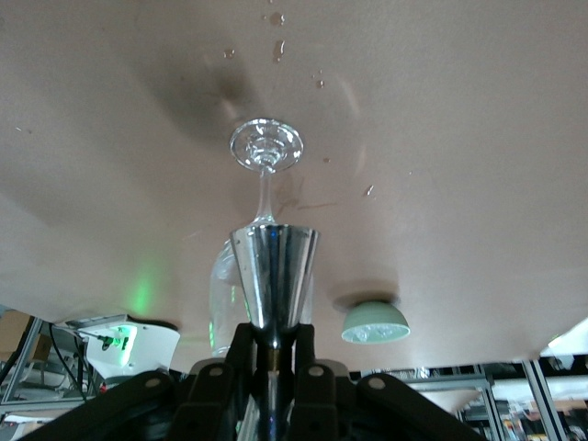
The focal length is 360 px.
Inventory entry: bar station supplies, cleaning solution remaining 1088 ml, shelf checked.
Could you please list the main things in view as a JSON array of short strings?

["metal jigger", "clear stemmed glass", "pale green bowl", "black gripper", "white device with green light", "liquid drops", "metal frame"]

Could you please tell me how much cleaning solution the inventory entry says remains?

1088 ml

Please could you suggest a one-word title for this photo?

Barware

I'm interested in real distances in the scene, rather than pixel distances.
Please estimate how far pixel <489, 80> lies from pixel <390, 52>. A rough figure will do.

0.09 metres

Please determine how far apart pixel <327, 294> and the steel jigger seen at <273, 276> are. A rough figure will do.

0.55 metres

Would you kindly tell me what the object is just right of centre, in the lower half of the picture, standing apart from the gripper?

It is a pale green bowl.

